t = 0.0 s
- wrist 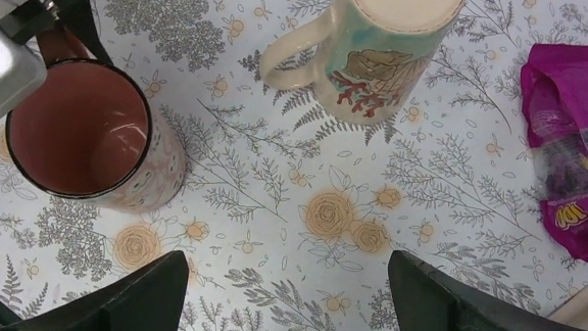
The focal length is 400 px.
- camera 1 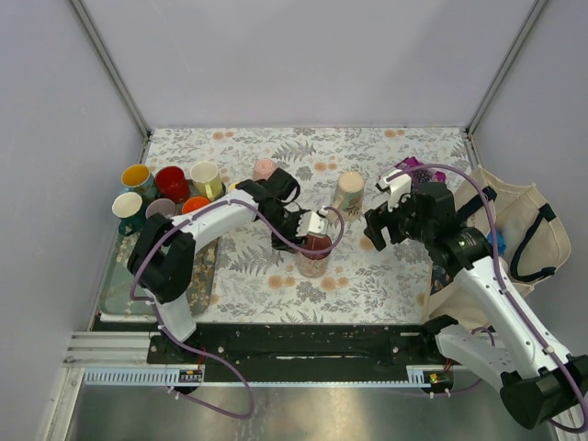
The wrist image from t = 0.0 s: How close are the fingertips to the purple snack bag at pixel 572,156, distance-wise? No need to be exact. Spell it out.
Twenty-eight centimetres
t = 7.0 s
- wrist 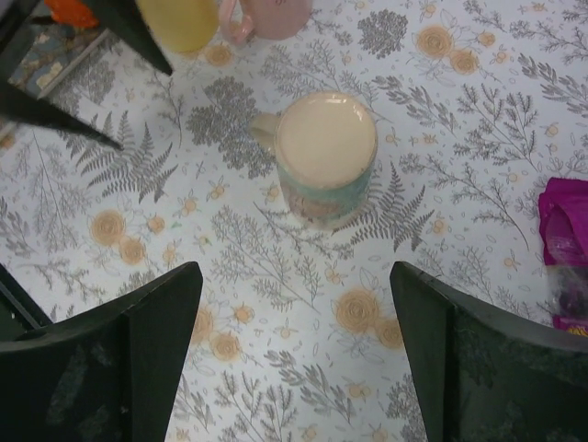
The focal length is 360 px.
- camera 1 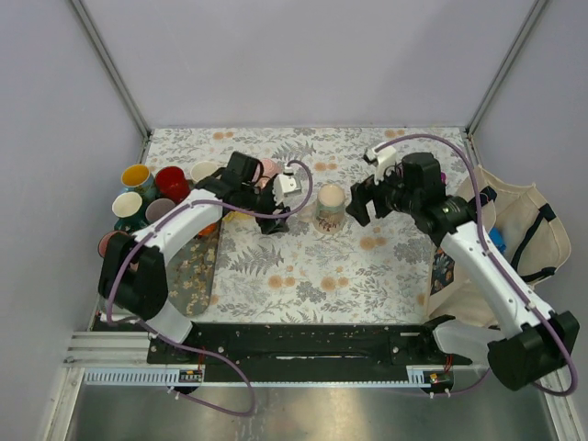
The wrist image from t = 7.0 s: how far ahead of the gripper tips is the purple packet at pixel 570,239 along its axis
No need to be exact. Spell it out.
Eleven centimetres
